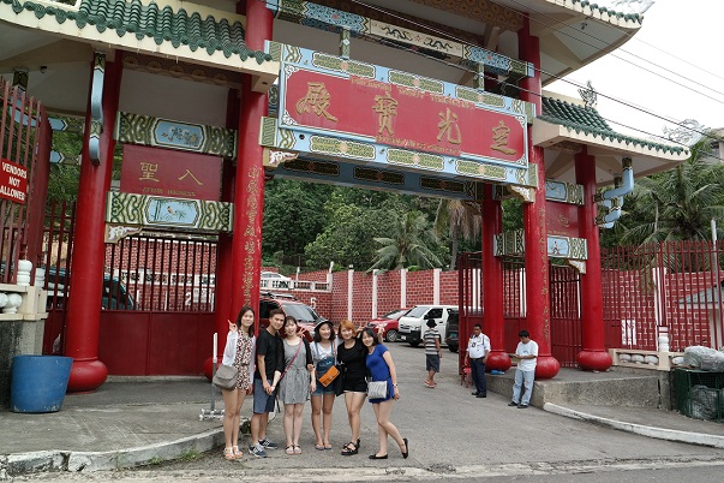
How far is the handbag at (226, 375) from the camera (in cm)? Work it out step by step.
Opposite edges: (225, 364), (225, 390)
Actual span ≈ 28.3 cm
Apparent span = 390 − 364 = 26 px
Focal length ≈ 480 px
Distance = focal length × actual span / apparent span = 480 × 28.3 / 26 = 522.5 cm
